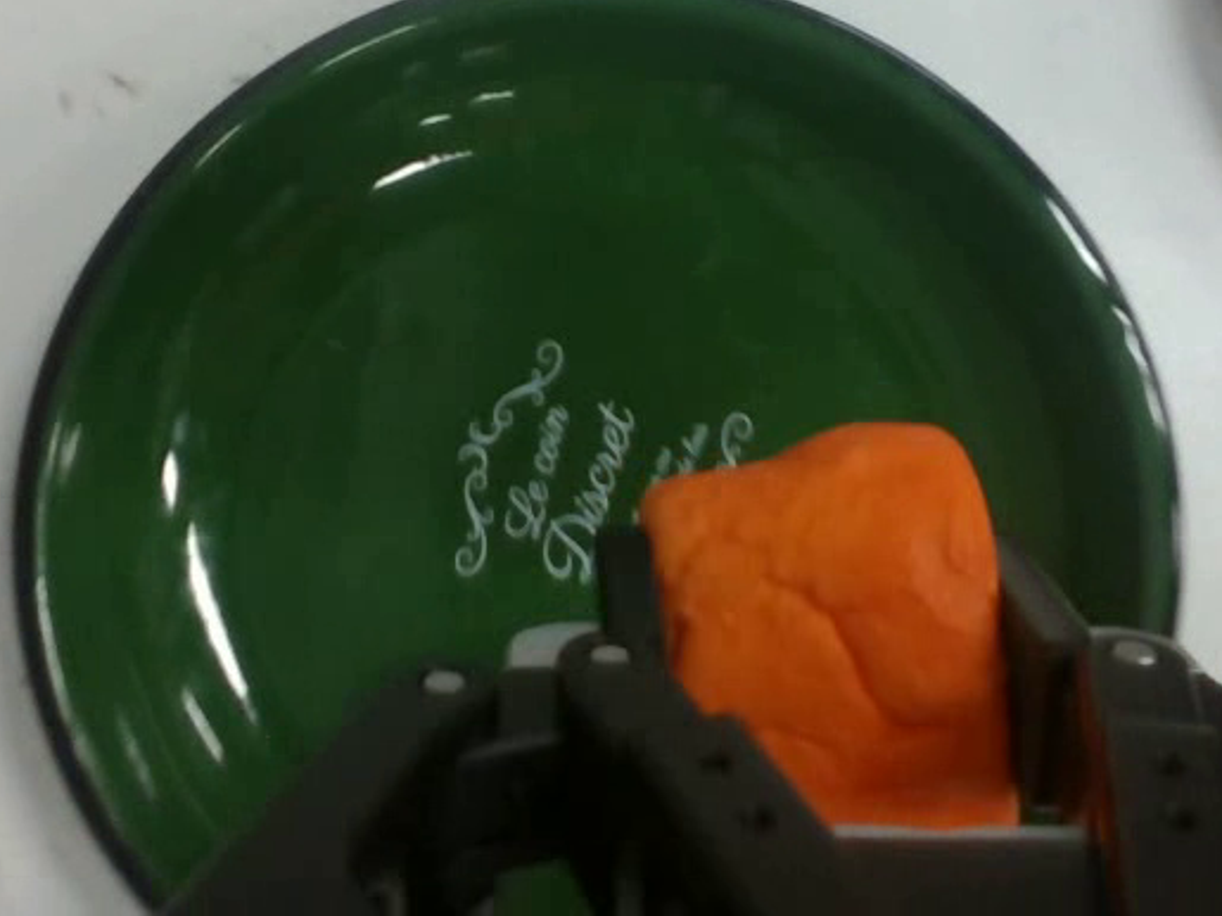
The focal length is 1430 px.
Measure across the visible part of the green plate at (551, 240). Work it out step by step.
True size ≈ 21.6 cm
Edge pixels: (20, 517), (1084, 236)
Apparent size = √((1084 − 20)² + (517 − 236)²) = 1100 px
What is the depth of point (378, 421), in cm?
30.8
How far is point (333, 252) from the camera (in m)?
0.31
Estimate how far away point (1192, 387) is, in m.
0.31
